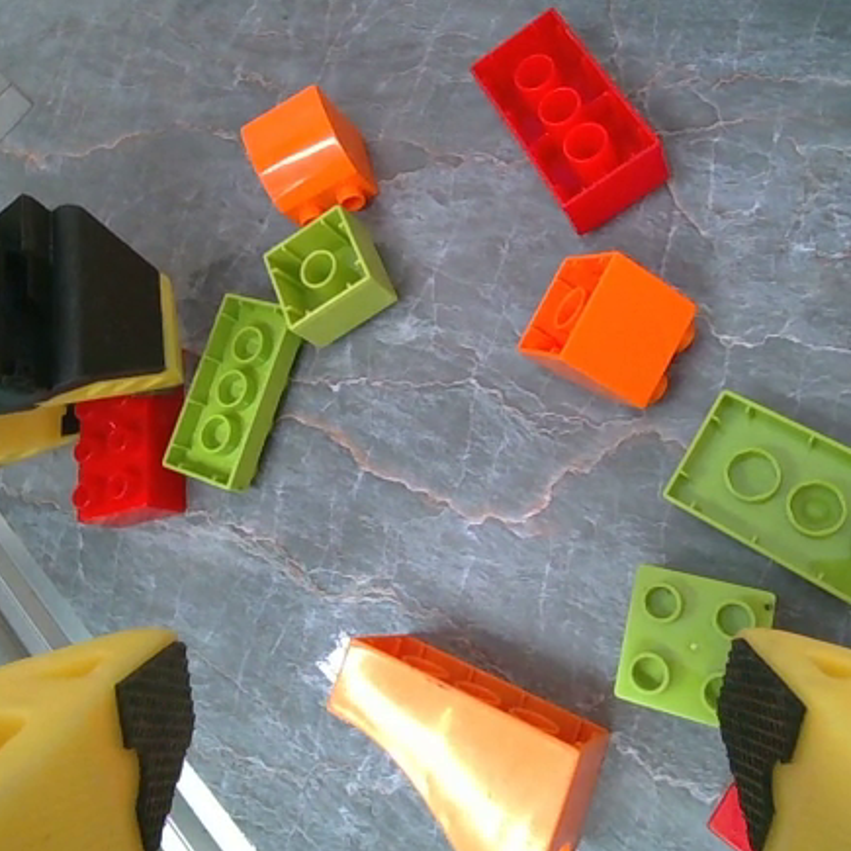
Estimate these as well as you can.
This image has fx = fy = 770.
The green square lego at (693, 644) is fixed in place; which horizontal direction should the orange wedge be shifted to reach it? right
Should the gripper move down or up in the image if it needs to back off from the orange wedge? up
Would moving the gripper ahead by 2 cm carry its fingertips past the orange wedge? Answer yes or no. No.
